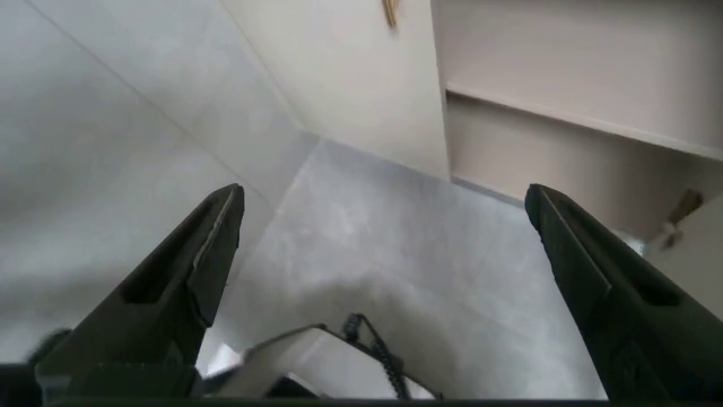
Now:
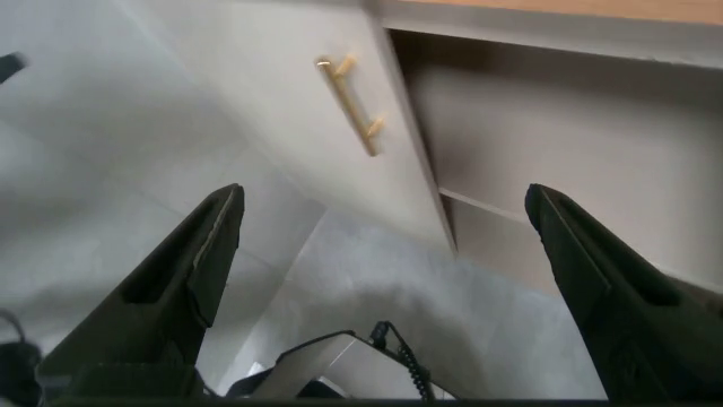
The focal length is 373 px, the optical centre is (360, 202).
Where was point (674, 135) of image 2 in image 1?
[672, 24]
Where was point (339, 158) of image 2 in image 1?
[348, 52]
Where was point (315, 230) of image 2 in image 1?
[306, 164]
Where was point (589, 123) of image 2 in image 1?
[591, 18]
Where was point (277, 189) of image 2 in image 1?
[271, 112]
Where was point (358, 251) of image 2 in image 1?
[351, 182]
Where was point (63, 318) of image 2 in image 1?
[56, 220]
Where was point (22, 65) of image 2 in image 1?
out of view
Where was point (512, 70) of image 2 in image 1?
out of view
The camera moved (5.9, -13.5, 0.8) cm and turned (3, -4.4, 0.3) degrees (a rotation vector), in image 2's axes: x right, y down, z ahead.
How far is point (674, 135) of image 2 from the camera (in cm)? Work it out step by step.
Match in image 1: (672, 24)
Lens distortion: small
Corrected for the turn = (672, 24) rotated by (-3, 4.4, -0.3) degrees = (715, 34)
Disparity in y = 34 − 135 = -101 px
Pixels from centre = 34 − 202 = -168 px
Depth = (focal length × move down − pixels from centre × move ahead) / disparity = (373 × (-13.5) − (-168) × 0.8) / (-101) = (-5035.5 − (-134.4)) / (-101) = -4901.1 / (-101) = 48.5 cm
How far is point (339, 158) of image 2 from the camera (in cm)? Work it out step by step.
Match in image 1: (348, 52)
Lens distortion: small
Corrected for the turn = (348, 52) rotated by (-3, 4.4, -0.3) degrees = (376, 74)
Disparity in y = 74 − 158 = -84 px
Pixels from centre = 74 − 202 = -128 px
Depth = (focal length × move down − pixels from centre × move ahead) / disparity = (373 × (-13.5) − (-128) × 0.8) / (-84) = (-5035.5 − (-102.4)) / (-84) = -4933.1 / (-84) = 58.7 cm
